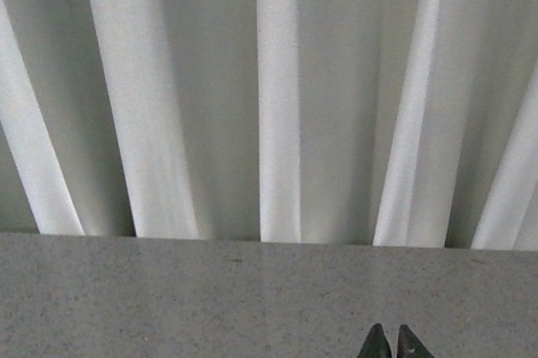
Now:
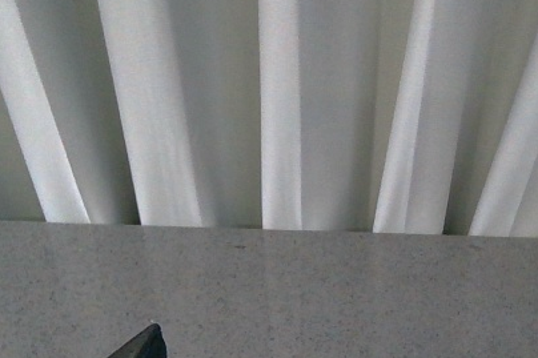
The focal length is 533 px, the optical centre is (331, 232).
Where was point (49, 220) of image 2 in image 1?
[43, 231]
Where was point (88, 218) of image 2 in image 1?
[82, 230]
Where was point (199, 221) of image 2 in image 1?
[195, 233]
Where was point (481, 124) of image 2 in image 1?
[484, 136]
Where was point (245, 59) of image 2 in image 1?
[243, 69]
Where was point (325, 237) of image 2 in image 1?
[324, 250]
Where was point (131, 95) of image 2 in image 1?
[125, 105]
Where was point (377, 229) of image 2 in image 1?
[378, 242]
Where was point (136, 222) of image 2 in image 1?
[131, 234]
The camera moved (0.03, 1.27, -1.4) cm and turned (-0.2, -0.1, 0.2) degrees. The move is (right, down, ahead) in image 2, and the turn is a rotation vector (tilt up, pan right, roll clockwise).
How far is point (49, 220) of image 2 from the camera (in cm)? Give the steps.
Match in image 1: (43, 231)
Lens distortion: small
Without the rotation = (43, 231) rotated by (0.2, 0.1, -0.2) degrees = (44, 230)
Parallax in y = 230 - 220 = 10 px
Pixels from centre = 230 - 232 = -2 px
Depth = (focal length * move down - pixels from centre * move ahead) / parallax = (533 * 1.27 - (-2) * (-1.4)) / 10 = (676.91 - 2.8) / 10 = 674.11 / 10 = 67.4 cm
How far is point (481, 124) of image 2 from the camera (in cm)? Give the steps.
Match in image 1: (484, 136)
Lens distortion: small
Without the rotation = (484, 136) rotated by (0.2, 0.1, -0.2) degrees = (485, 133)
Parallax in y = 133 - 124 = 9 px, too small to triangulate
Depth by eye ≈ 59.6 cm
